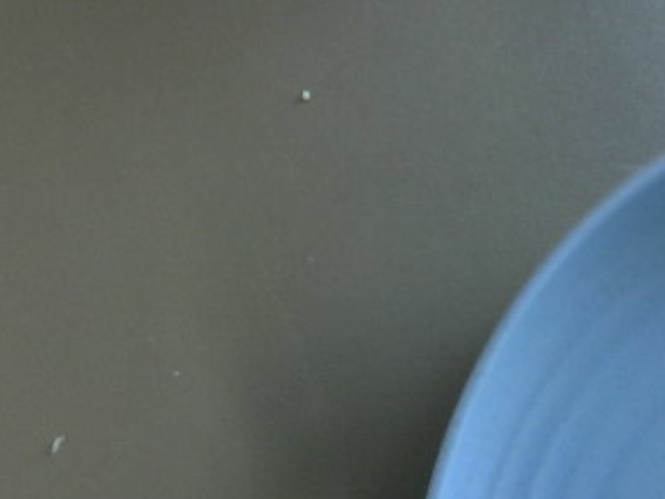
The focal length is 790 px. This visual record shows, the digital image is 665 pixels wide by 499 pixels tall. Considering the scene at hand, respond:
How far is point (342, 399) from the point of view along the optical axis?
0.17 meters

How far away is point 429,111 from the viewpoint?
0.607 feet

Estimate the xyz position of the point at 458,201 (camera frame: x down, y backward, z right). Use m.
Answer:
(-0.011, -0.183, 0.029)

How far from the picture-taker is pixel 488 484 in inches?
6.69

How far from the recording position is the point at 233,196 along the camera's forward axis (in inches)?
6.95

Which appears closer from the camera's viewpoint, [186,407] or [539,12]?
[186,407]

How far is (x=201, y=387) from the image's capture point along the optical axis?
170 millimetres

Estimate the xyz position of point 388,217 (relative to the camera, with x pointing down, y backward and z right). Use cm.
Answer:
(-0.7, -18.0, 1.3)

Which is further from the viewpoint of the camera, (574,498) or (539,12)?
(539,12)

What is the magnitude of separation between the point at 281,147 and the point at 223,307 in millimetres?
38

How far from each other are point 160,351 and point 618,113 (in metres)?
0.12

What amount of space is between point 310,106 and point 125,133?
4.2cm

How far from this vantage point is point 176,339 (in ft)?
0.56

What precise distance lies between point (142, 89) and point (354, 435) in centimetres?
8.9

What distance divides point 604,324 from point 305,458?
0.07 m

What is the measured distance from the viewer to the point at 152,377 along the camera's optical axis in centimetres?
16.9

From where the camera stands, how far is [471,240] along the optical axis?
18.2 cm

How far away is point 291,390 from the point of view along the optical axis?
0.565 feet

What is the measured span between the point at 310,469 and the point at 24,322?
0.07 meters

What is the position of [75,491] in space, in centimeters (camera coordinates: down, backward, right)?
(5.0, -16.4, -5.3)
